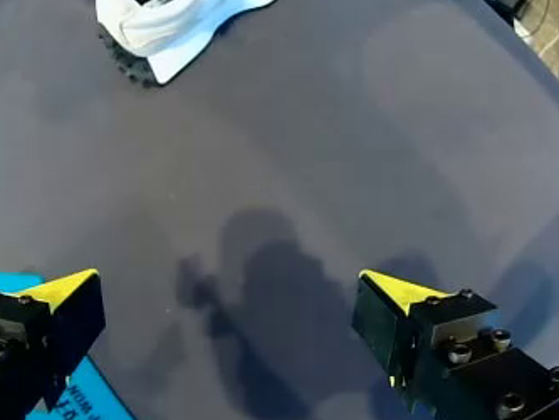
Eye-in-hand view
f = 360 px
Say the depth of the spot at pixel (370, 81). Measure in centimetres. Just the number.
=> 34.7
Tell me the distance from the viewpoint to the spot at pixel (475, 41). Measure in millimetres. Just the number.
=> 360
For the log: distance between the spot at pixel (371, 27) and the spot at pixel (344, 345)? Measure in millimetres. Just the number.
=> 334
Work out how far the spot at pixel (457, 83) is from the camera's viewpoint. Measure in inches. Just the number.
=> 13.8
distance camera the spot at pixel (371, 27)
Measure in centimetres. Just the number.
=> 35.7
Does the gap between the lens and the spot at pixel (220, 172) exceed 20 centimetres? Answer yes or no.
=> Yes.
